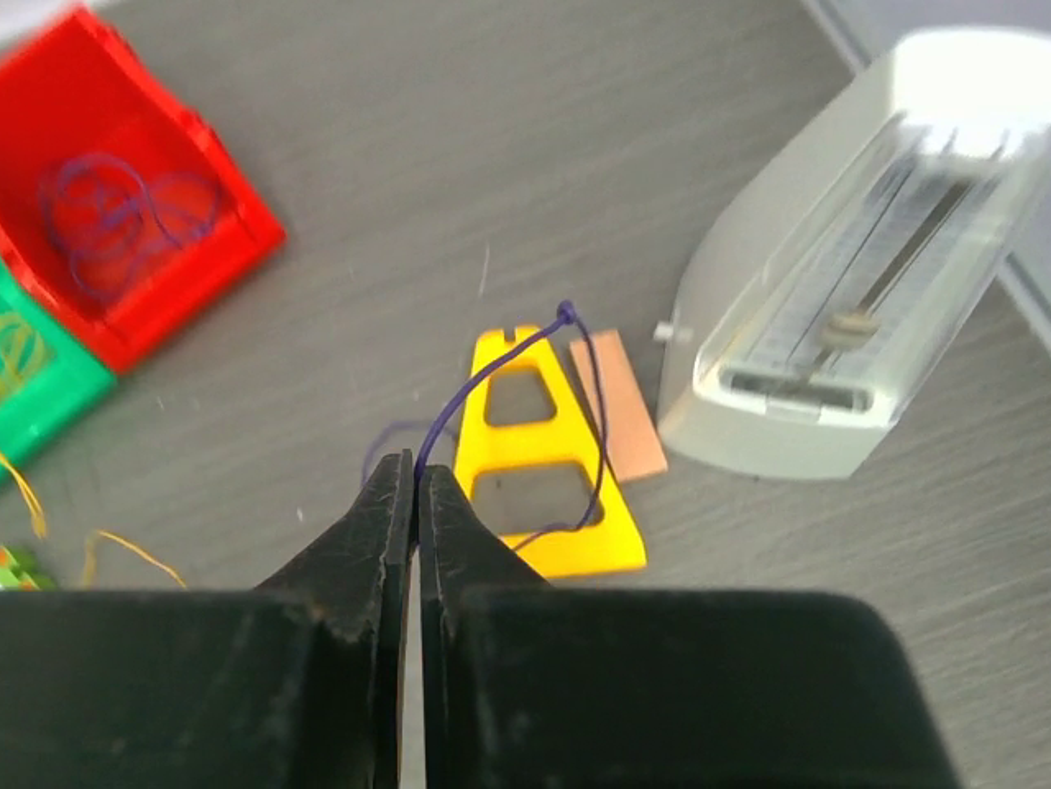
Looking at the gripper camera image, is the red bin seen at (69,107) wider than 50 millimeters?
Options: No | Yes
Yes
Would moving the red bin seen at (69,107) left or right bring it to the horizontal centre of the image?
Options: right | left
right
